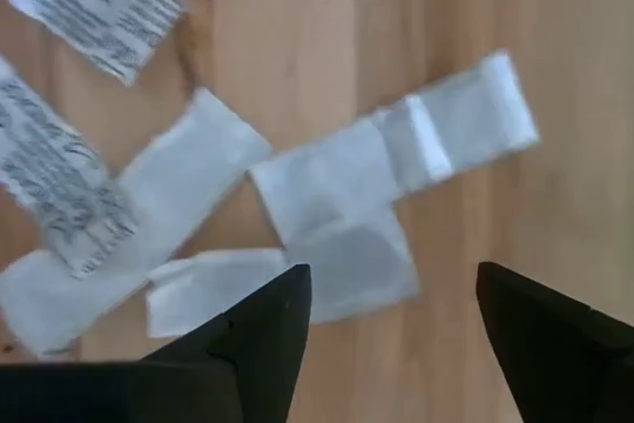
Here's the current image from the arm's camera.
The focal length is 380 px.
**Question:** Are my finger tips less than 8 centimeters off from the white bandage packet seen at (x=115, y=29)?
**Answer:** Nope

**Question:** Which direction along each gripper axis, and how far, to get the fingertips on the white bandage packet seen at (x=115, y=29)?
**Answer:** 8.5 centimeters to the left; 6.7 centimeters up; 2.9 centimeters forward

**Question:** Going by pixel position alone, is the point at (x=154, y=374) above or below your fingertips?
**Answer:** Below

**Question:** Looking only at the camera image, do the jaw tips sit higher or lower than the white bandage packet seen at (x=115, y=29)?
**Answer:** Lower

